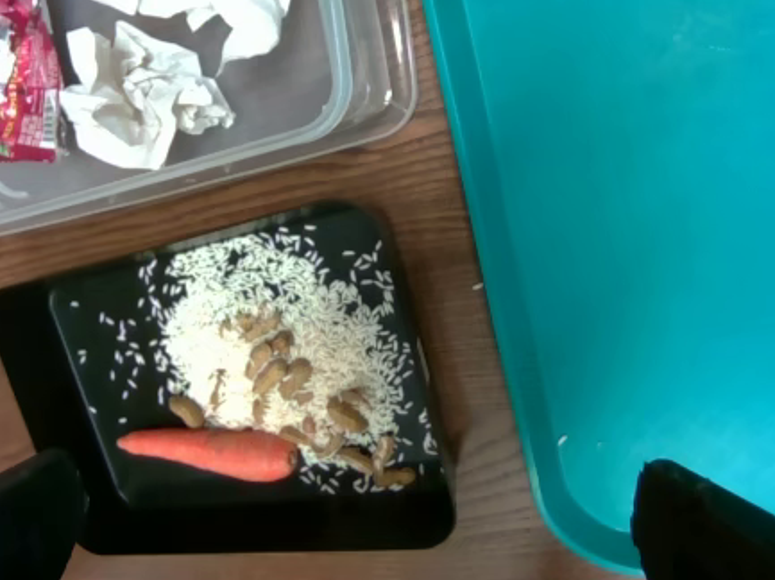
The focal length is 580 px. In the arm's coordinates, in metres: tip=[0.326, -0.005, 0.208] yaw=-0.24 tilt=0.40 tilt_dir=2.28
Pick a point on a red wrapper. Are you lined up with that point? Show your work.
Red wrapper: pixel (13, 83)
Spot straight below the gripper: (492, 257)
Offset right in the image ≈ -0.272 m
Offset up in the image ≈ 0.086 m
Image right, in the arm's axes = (cos(yaw), sin(yaw)) = (cos(-0.24), sin(-0.24)) = (0.971, -0.238)
Image up, in the arm's axes = (-sin(yaw), cos(yaw)) = (0.238, 0.971)
Move = offset right · image right + offset up · image up = -0.272 · (0.971, -0.238) + 0.086 · (0.238, 0.971) = (-0.244, 0.148) m
Goal = tip + move = (0.326, -0.005) + (-0.244, 0.148) = (0.082, 0.143) m
Distance to move = √((-0.244)² + 0.148²) = 0.285 m
Lined up (within 0.02 m)? 0.285 ≥ 0.02, so no
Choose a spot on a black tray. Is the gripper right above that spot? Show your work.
Black tray: pixel (169, 507)
Spot straight below the gripper: (492, 257)
Offset right in the image ≈ -0.212 m
Offset up in the image ≈ -0.195 m
Image right, in the arm's axes = (cos(yaw), sin(yaw)) = (cos(-0.24), sin(-0.24)) = (0.971, -0.238)
Image up, in the arm's axes = (-sin(yaw), cos(yaw)) = (0.238, 0.971)
Move = offset right · image right + offset up · image up = -0.212 · (0.971, -0.238) + (-0.195) · (0.238, 0.971) = (-0.252, -0.139) m
Goal = tip + move = (0.326, -0.005) + (-0.252, -0.139) = (0.074, -0.144) m
Distance to move = √((-0.252)² + (-0.139)²) = 0.288 m
Lined up (within 0.02 m)? 0.288 ≥ 0.02, so no
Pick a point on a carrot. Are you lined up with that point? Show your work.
Carrot: pixel (253, 455)
Spot straight below the gripper: (492, 257)
Offset right in the image ≈ -0.131 m
Offset up in the image ≈ -0.128 m
Image right, in the arm's axes = (cos(yaw), sin(yaw)) = (cos(-0.24), sin(-0.24)) = (0.971, -0.238)
Image up, in the arm's axes = (-sin(yaw), cos(yaw)) = (0.238, 0.971)
Move = offset right · image right + offset up · image up = -0.131 · (0.971, -0.238) + (-0.128) · (0.238, 0.971) = (-0.158, -0.093) m
Goal = tip + move = (0.326, -0.005) + (-0.158, -0.093) = (0.168, -0.098) m
Distance to move = √((-0.158)² + (-0.093)²) = 0.183 m
Lined up (within 0.02 m)? 0.183 ≥ 0.02, so no
